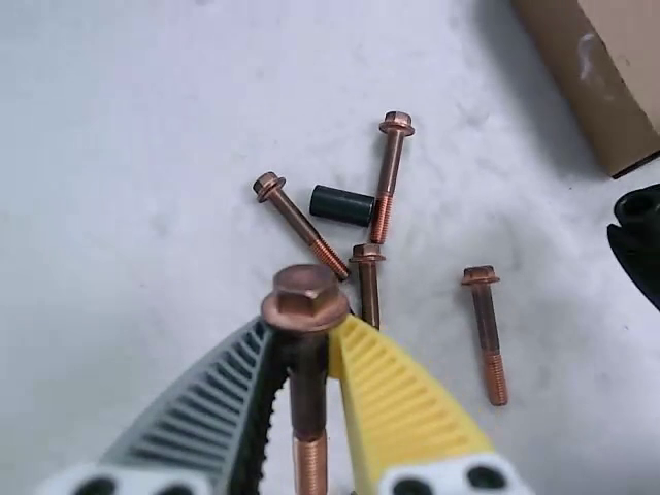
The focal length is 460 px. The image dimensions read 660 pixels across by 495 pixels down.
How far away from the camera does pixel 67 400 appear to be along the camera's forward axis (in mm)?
272

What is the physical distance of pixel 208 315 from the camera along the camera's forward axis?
272 mm

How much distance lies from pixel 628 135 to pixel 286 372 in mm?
210

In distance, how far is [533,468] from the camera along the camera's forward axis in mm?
244

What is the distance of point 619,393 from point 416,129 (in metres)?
0.18

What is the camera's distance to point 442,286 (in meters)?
0.26

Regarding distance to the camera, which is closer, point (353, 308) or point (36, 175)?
point (353, 308)

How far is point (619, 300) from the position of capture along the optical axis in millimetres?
254

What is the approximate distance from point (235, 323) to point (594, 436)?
7.97 inches

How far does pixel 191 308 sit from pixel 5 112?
0.592 feet

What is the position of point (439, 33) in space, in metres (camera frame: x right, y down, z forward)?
(0.066, -0.130, 0.285)

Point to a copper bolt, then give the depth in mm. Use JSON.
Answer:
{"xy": [306, 372], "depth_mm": 116}

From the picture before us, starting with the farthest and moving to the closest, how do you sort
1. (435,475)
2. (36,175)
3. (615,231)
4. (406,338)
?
(36,175) → (406,338) → (615,231) → (435,475)

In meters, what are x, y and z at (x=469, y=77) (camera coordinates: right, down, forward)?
(0.082, -0.102, 0.279)

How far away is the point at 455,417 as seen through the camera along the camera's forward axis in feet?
0.28

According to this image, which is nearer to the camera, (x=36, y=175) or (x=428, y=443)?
(x=428, y=443)

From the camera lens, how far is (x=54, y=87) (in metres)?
0.30

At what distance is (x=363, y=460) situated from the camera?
8.1 cm

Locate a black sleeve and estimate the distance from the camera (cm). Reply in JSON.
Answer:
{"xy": [340, 204], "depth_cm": 26.0}
